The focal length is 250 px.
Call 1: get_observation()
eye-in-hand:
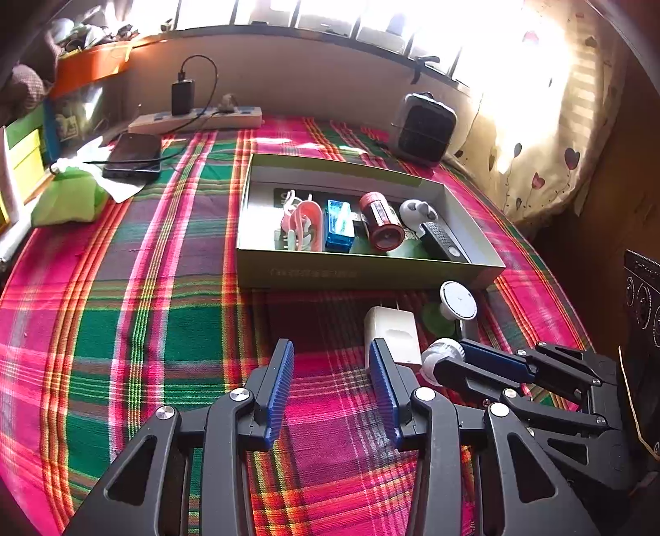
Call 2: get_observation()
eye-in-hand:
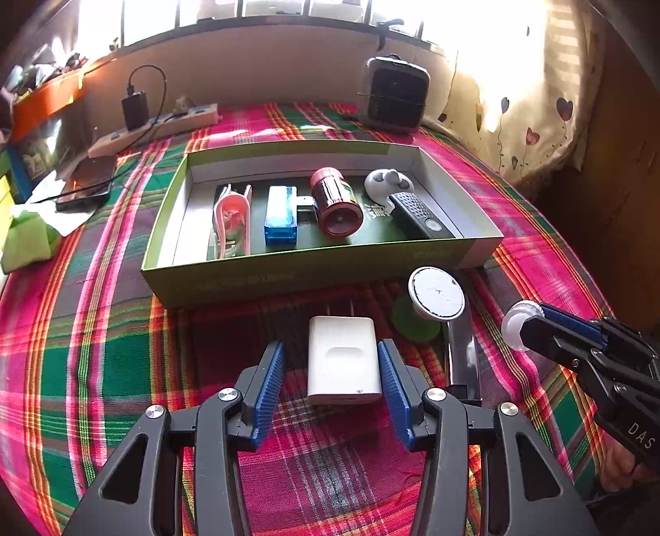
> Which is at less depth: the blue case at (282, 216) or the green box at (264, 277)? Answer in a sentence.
Of the blue case at (282, 216) and the green box at (264, 277), the camera is closer to the green box.
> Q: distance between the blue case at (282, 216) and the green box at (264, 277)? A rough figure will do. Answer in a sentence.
Between the blue case at (282, 216) and the green box at (264, 277), the distance is 6 centimetres.
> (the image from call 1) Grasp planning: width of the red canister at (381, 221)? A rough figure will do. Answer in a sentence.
The estimated width of the red canister at (381, 221) is 3 centimetres.
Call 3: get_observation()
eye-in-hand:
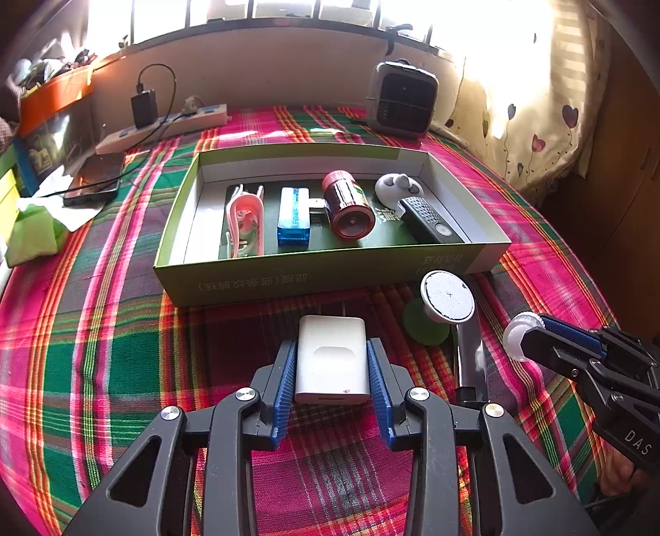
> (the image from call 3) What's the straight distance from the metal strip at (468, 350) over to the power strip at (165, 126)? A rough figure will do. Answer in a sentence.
The distance from the metal strip at (468, 350) to the power strip at (165, 126) is 49 centimetres.
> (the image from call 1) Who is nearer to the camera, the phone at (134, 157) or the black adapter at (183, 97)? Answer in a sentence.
Of the two, the phone at (134, 157) and the black adapter at (183, 97), the one nearest the camera is the phone.
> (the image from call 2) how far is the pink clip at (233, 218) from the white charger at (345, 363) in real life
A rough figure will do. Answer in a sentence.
As the crow flies, the white charger at (345, 363) to the pink clip at (233, 218) is 10 centimetres.
